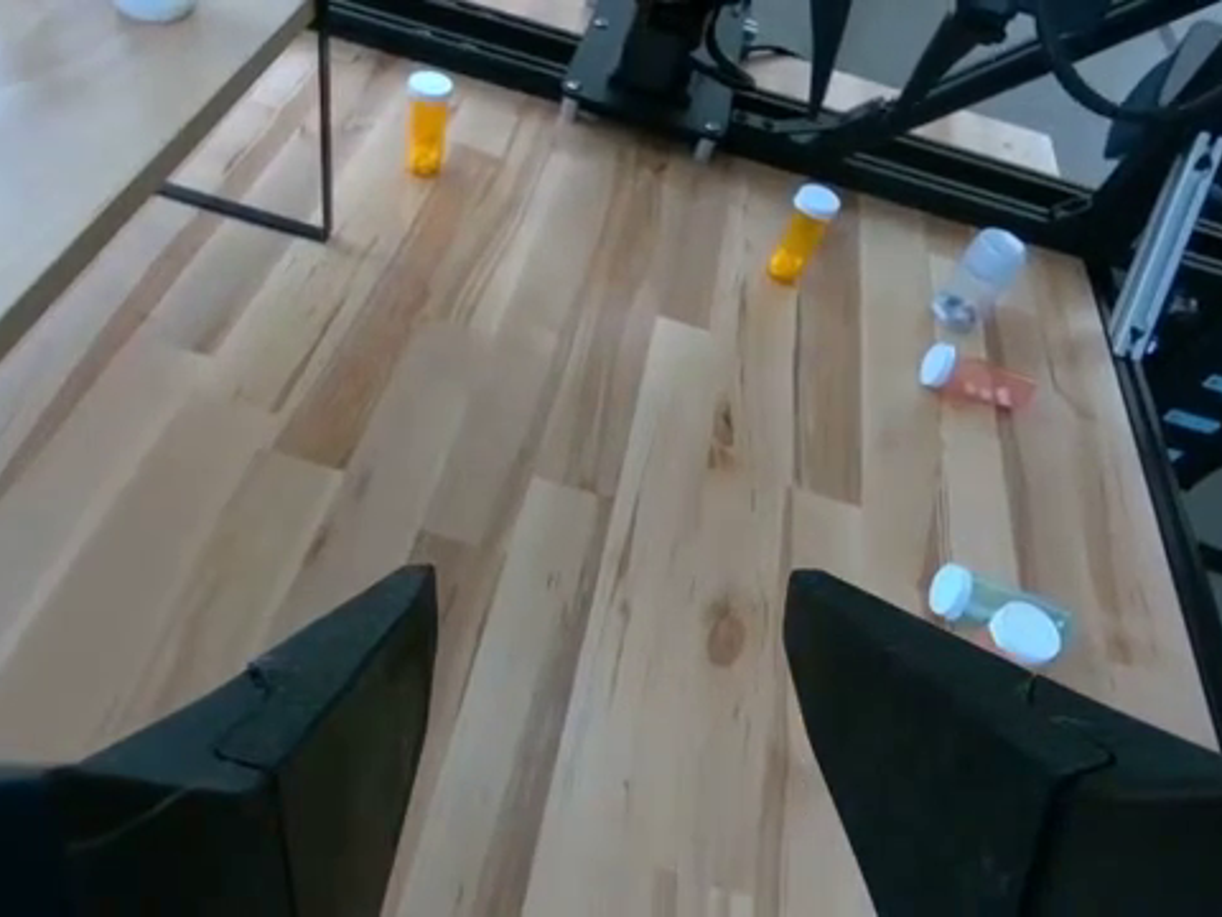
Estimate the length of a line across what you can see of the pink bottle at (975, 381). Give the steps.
Physical size ~ 7.3 cm
Endpoints: (923, 359), (1026, 403)
Apparent size = sqrt((1026 - 923)**2 + (403 - 359)**2) = 112 px
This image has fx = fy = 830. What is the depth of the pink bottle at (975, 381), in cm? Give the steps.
Distance from the camera = focal length * physical size / apparent size = 830 * 7.3 / 112 = 54.1 cm
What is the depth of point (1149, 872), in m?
0.053
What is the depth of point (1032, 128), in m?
0.719
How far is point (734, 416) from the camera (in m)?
0.469
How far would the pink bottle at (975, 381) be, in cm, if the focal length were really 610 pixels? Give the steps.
Distance from the camera = focal length * physical size / apparent size = 610 * 7.3 / 112 = 39.8 cm
